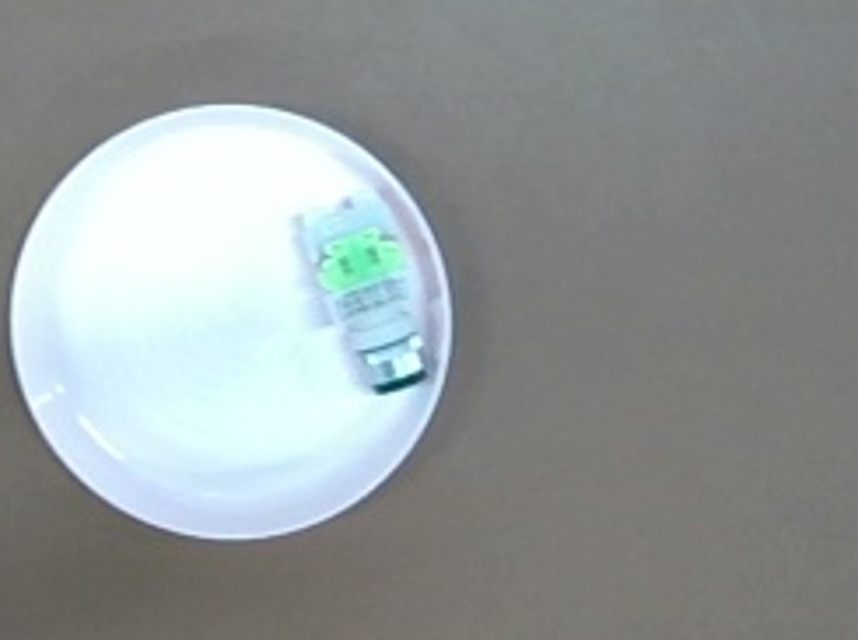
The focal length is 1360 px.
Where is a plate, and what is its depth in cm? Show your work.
Position in the image: (201, 382)
Edge pixels: (12, 321), (450, 321)
Size in the image = 450 - 12 = 438 px
Actual size ≈ 18.4 cm
Distance from the camera = focal length * actual size / size in the image = 1360 * 18.4 / 438 = 57.1 cm
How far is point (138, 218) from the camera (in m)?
0.577
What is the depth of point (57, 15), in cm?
56.9
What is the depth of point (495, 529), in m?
0.597
